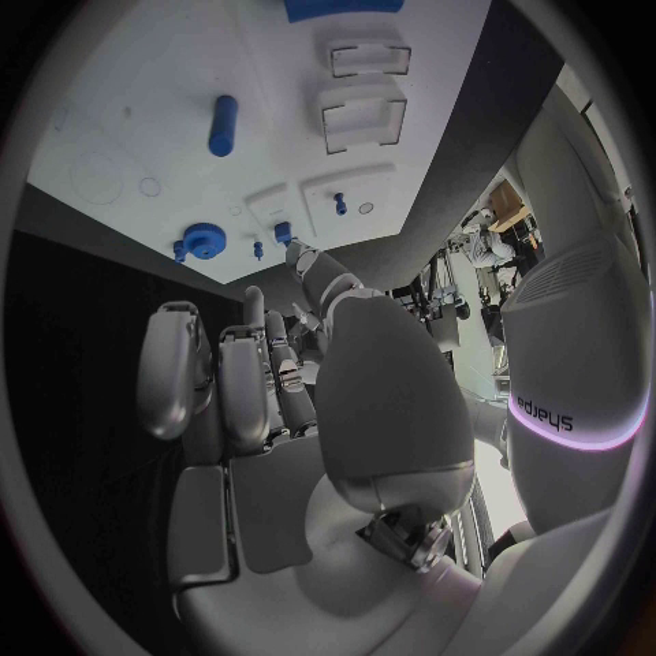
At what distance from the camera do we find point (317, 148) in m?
0.144

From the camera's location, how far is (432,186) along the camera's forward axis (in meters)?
0.212

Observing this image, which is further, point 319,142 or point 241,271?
point 241,271

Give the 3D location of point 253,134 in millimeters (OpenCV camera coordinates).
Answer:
(-59, -131, 116)

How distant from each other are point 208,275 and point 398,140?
13.44 inches

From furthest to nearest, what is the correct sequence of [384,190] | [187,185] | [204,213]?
[384,190]
[204,213]
[187,185]

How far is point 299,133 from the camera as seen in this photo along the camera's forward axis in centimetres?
12.6

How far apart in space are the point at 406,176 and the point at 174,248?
31.9 cm

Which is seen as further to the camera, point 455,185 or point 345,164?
point 455,185

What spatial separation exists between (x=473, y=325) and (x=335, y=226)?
11.766 feet

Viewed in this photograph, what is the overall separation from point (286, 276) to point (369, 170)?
280mm

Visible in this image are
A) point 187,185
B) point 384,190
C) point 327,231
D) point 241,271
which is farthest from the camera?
point 241,271

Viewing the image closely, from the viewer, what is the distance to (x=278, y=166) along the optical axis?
0.153 m

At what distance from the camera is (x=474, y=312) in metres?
2.608

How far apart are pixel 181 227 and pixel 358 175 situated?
22.1 cm

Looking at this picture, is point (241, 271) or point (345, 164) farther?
point (241, 271)

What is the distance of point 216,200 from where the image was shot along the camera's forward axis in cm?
16.5

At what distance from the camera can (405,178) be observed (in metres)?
0.192

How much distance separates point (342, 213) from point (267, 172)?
0.308 ft

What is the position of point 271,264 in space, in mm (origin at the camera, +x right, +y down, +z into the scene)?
(-101, -98, 338)

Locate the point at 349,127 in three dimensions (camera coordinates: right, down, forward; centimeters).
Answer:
(2.0, -12.7, 11.2)

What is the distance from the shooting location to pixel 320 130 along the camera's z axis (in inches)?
5.01

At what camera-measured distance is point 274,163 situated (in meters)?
0.149
